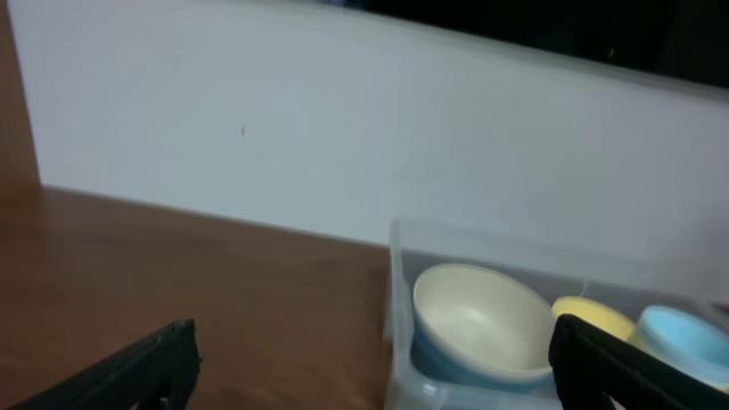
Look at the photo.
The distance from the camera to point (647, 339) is 32.3 centimetres.
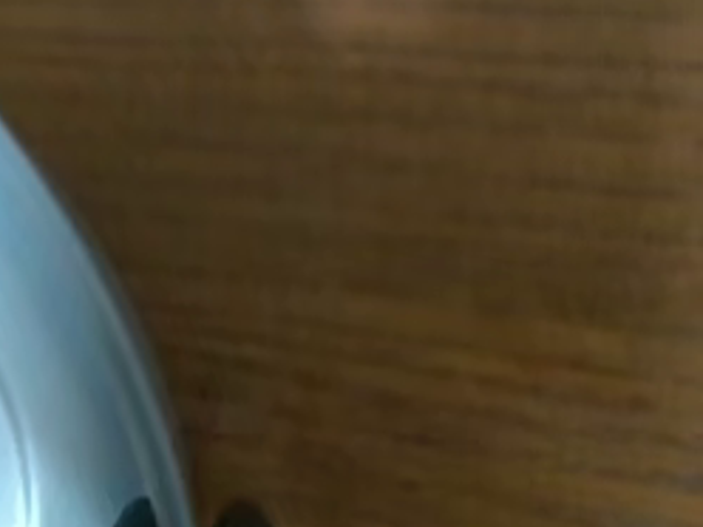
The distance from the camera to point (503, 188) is 13.8 centimetres.
